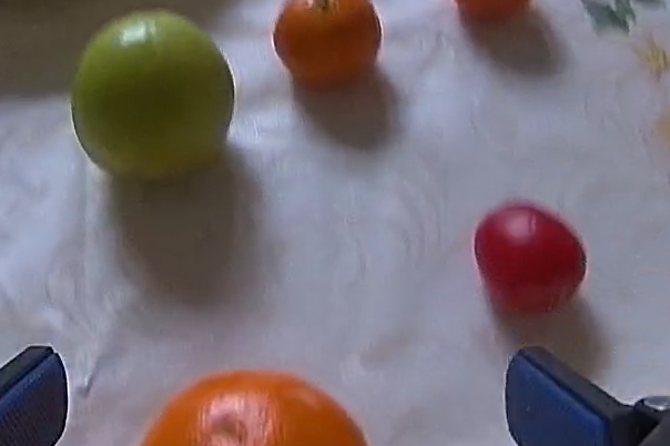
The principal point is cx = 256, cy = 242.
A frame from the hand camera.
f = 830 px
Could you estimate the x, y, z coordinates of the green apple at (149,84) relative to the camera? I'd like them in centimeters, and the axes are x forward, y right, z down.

(24.2, -3.8, -2.4)

